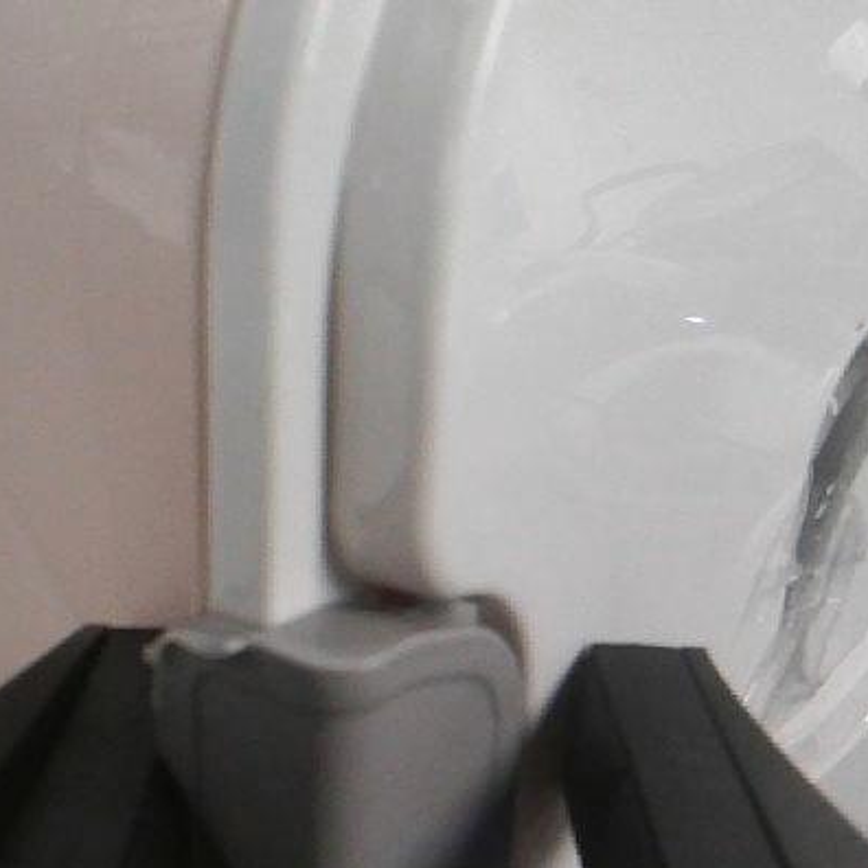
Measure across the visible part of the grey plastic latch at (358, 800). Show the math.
Actual span ≈ 2.9 cm
Endpoints: (195, 814), (501, 788)
Span in pixels = √((501 - 195)² + (814 - 788)²) = 307 px
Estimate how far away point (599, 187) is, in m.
0.096
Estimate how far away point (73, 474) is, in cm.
10.3
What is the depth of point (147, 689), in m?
0.095
